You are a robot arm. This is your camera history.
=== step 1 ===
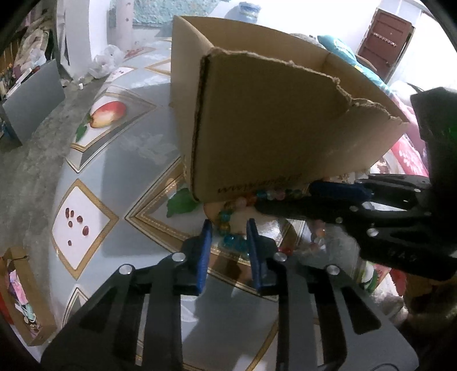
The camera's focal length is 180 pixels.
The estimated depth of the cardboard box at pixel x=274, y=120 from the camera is 0.079 metres.
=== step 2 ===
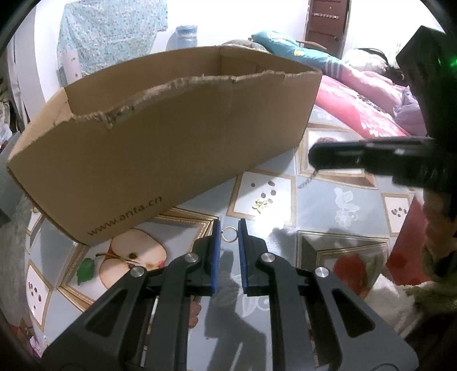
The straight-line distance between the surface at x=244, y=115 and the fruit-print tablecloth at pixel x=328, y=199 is 0.132 metres.
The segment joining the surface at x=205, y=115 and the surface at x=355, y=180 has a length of 0.214 metres.
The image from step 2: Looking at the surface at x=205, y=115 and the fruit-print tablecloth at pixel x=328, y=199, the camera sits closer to the surface at x=205, y=115.
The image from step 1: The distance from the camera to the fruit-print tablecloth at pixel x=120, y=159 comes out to 0.145 metres.
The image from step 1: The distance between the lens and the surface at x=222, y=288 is 0.108 metres.
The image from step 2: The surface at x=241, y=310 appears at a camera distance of 0.104 metres.
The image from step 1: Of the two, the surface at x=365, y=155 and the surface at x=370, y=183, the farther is the surface at x=365, y=155.
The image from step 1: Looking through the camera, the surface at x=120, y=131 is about 0.163 metres away.
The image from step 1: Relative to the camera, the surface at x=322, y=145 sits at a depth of 0.112 metres.
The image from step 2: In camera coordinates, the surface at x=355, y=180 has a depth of 0.199 metres.
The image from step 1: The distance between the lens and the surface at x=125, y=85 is 0.214 metres.
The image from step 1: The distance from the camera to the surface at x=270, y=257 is 0.077 metres.
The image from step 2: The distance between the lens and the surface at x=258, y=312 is 0.103 metres.
